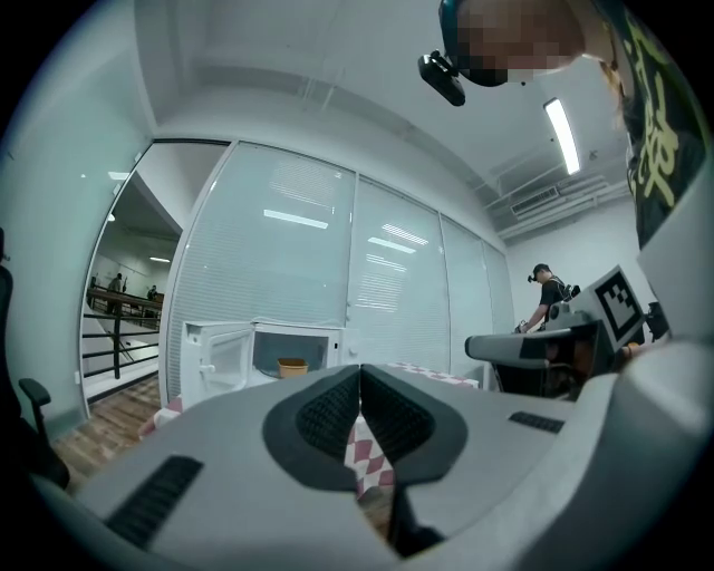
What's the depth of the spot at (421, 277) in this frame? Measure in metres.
It's about 1.483 m away.
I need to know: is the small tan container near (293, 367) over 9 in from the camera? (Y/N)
Y
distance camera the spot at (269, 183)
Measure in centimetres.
Its depth is about 103.2 cm.
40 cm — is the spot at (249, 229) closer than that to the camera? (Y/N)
N
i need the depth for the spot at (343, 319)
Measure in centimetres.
108.3 cm or so.
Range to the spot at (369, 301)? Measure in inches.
That's 47.1 in.
